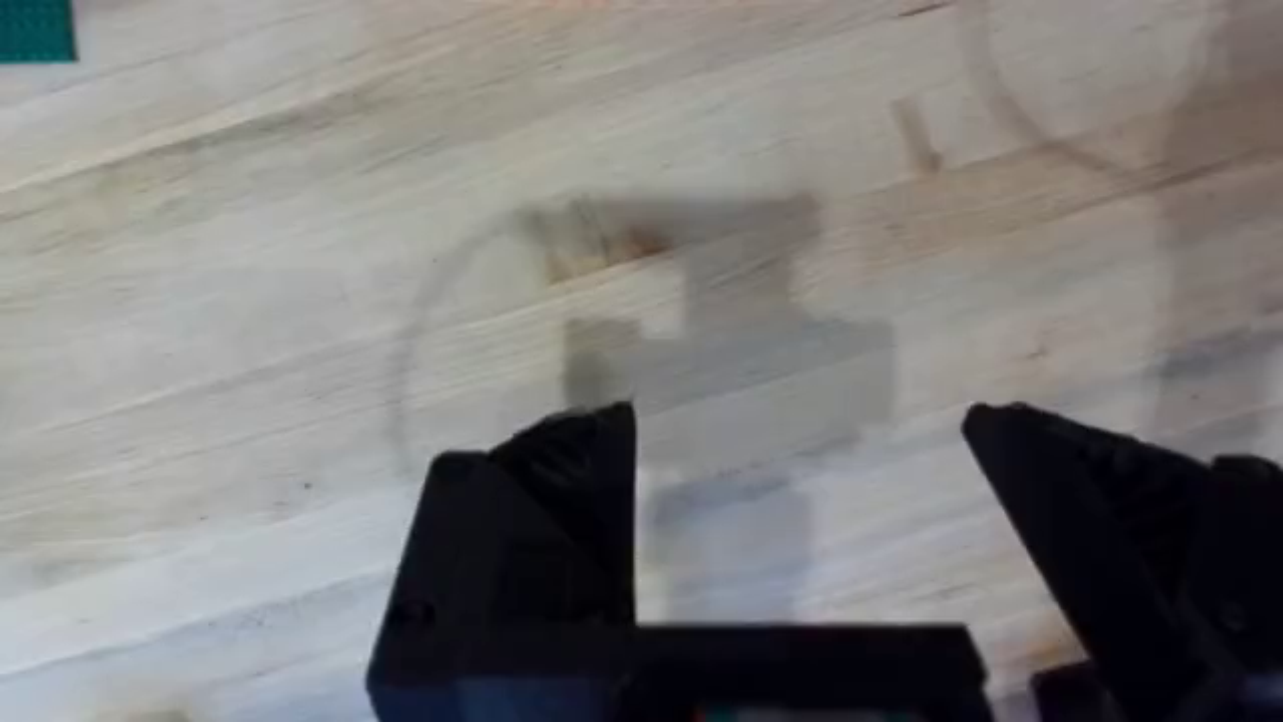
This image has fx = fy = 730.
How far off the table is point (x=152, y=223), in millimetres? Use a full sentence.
Point (x=152, y=223) is 0 millimetres above the table.
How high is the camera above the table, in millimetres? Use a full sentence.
The lens's height over the table is 434 millimetres.
